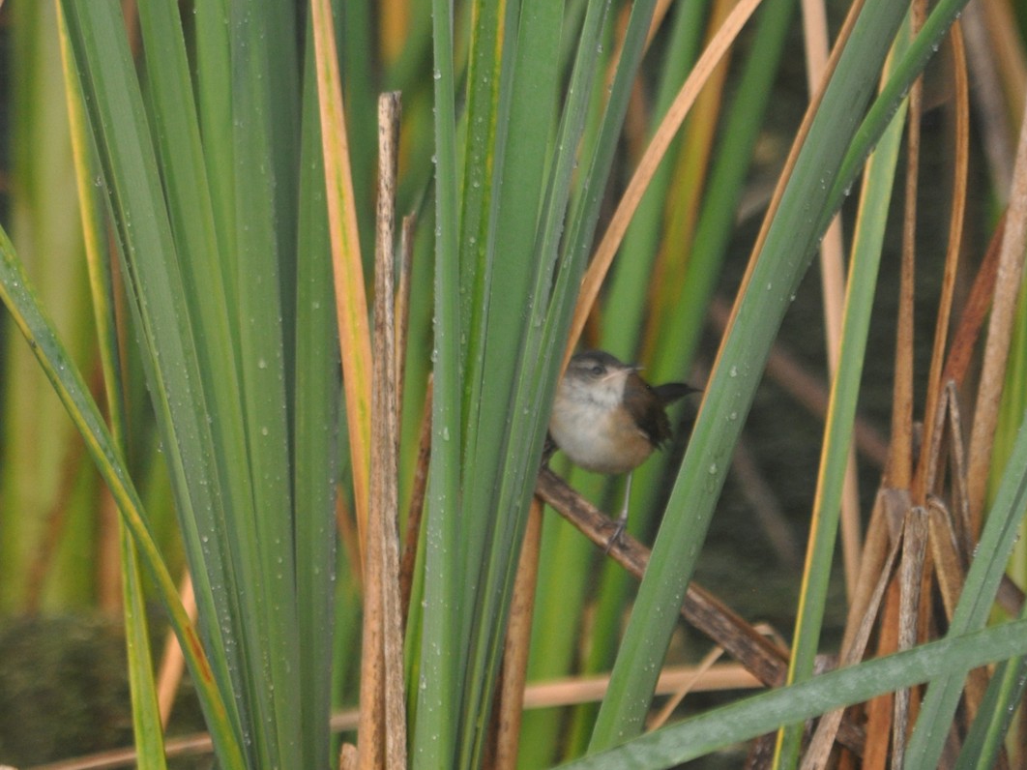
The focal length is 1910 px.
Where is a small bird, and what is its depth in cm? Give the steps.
Pixel: (610, 417)
Edges: (597, 350), (620, 536)
Apparent span = √((620 − 597)² + (536 − 350)²) = 187 px
True span ≈ 7.2 cm
Distance = focal length × true span / apparent span = 1910 × 7.2 / 187 = 73.5 cm
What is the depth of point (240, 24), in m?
0.438
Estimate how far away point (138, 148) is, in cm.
43.5
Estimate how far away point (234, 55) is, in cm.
44.1
